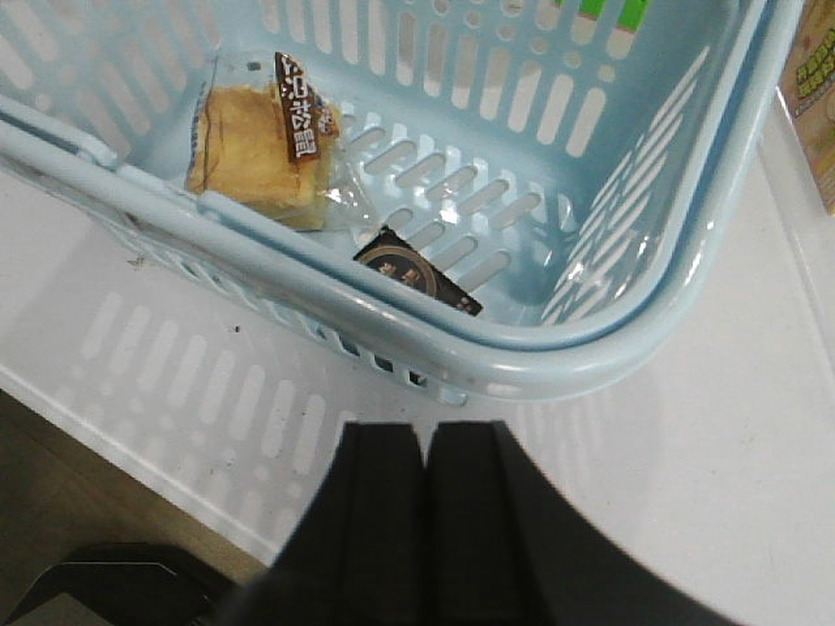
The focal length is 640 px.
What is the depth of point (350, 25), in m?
0.39
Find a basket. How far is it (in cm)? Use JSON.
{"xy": [555, 146], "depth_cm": 38.9}
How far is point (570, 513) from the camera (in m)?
0.08
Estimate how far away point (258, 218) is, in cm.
19.1
